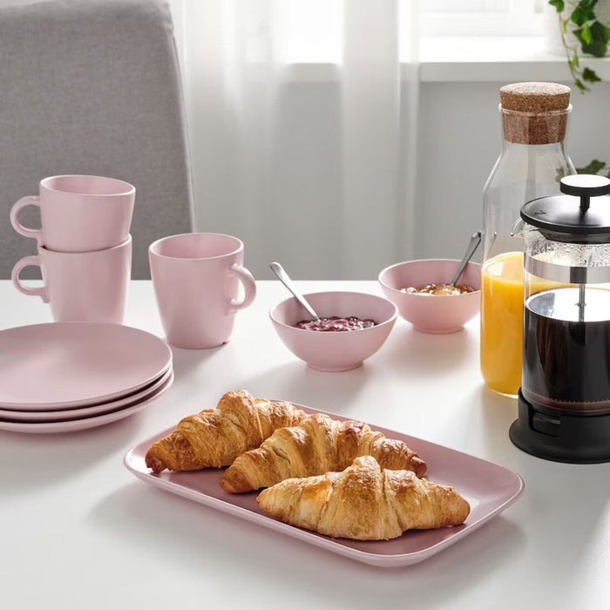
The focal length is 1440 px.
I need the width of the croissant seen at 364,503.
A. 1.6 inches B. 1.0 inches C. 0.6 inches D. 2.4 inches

D

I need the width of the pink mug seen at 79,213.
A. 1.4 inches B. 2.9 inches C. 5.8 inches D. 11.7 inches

B

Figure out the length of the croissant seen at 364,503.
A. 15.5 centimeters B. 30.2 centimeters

A

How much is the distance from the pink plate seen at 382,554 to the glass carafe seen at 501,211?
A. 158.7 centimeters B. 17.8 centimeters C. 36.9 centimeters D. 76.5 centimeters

C

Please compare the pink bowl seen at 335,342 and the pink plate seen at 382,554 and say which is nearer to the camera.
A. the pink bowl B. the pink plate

B

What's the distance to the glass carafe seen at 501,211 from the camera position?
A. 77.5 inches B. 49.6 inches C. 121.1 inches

B

